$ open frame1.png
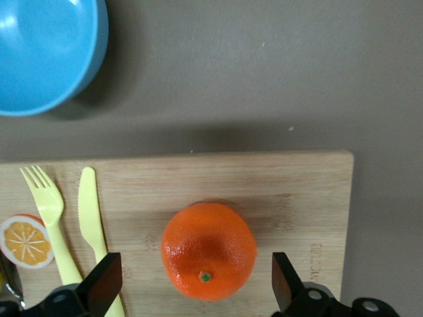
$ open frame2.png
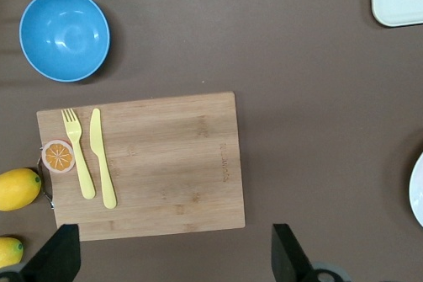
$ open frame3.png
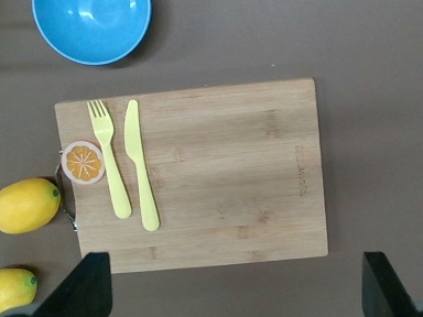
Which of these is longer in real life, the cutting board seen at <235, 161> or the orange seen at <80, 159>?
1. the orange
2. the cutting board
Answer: 2
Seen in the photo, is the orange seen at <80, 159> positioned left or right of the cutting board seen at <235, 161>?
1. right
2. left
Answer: 2
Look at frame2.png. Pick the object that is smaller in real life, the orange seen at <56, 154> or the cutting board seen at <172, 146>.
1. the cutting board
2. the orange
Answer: 2
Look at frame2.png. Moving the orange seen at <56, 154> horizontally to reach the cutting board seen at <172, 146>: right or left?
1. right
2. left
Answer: 1
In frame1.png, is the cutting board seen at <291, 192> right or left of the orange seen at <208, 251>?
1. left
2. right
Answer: 2
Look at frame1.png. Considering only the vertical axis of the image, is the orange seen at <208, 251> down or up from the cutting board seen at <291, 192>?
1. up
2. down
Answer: 2
